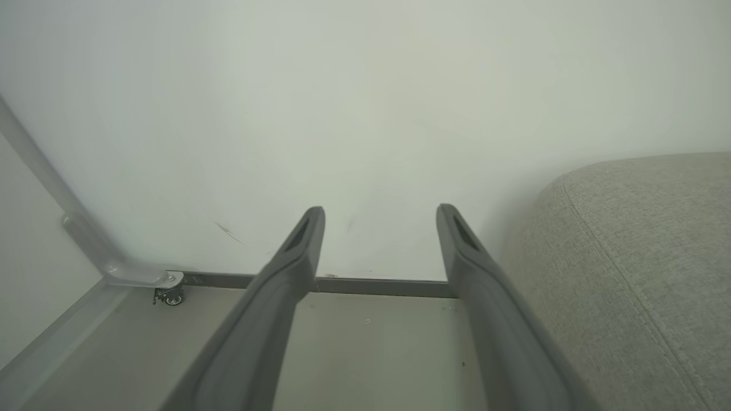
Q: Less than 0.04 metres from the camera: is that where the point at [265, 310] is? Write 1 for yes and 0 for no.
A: 0
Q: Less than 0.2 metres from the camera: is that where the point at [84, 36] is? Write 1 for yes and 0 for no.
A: 0
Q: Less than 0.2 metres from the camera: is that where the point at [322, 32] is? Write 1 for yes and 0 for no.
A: 0
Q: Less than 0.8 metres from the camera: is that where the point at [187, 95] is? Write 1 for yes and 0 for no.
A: 1
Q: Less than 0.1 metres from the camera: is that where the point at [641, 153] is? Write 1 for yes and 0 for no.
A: 0
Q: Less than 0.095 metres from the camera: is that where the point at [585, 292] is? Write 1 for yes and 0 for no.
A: 0
